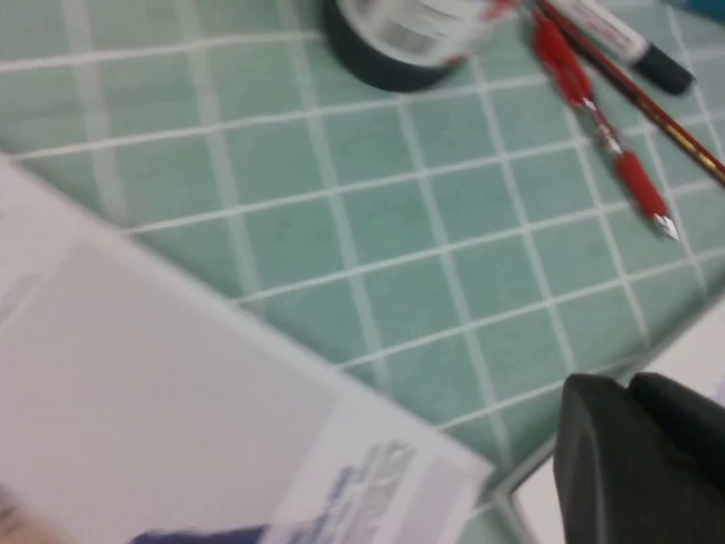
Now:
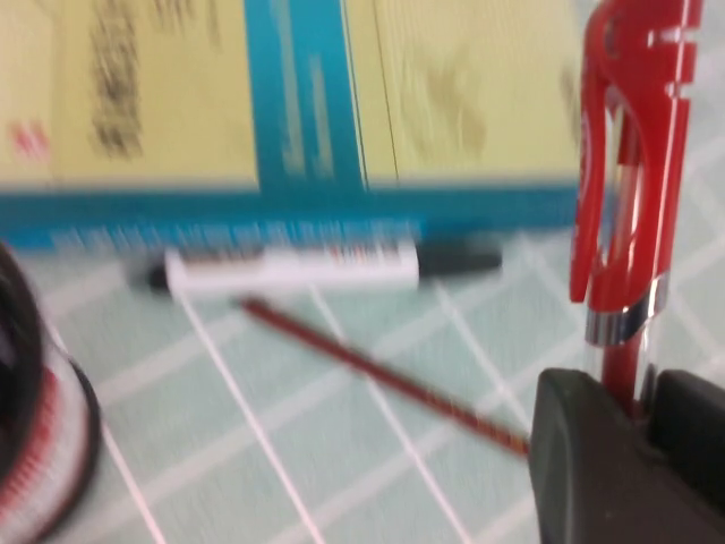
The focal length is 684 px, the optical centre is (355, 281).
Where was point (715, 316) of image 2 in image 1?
out of view
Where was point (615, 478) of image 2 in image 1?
on the gripper
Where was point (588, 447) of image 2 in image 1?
on the gripper
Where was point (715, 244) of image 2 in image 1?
out of view
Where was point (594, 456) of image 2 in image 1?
on the gripper
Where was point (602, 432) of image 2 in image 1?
on the gripper
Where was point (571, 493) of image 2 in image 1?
on the gripper
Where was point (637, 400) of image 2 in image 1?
on the gripper
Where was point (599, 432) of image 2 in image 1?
on the gripper
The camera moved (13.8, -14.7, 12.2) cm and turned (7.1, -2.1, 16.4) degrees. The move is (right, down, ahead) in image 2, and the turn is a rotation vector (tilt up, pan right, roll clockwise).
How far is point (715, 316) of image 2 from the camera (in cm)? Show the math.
In image 1: out of view, so can't triangulate
Depth by eye ~ 32.8 cm
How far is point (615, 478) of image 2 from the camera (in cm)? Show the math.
In image 1: it moves with the camera, so can't triangulate
Depth by eye ~ 7.8 cm
